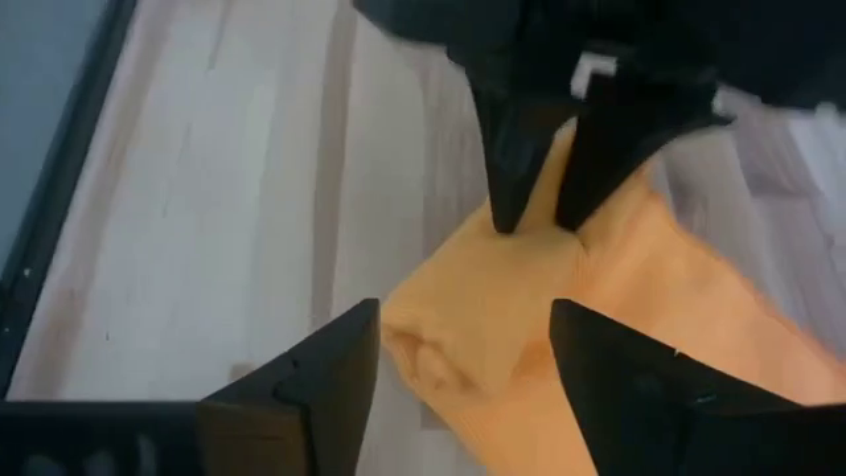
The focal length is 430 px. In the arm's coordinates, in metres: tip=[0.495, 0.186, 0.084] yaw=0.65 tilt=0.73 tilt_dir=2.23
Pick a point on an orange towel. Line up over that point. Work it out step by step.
Orange towel: pixel (465, 315)
Spot straight below the gripper: (446, 352)
Offset right in the image: about 0.010 m
Offset up in the image: about 0.016 m
Image right, in the arm's axes = (cos(yaw), sin(yaw)) = (cos(0.65), sin(0.65)) = (0.796, 0.605)
Image up, in the arm's axes = (-sin(yaw), cos(yaw)) = (-0.605, 0.796)
Move = offset right * image right + offset up * image up = 0.010 * (0.796, 0.605) + 0.016 * (-0.605, 0.796) = (-0.002, 0.019) m
Target = tip + move = (0.495, 0.186) + (-0.002, 0.019) = (0.493, 0.205) m
Distance to move = sqrt((-0.002)^2 + 0.019^2) = 0.019 m
Lined up to begin with (within 0.02 m)? 0.019 < 0.02, so yes
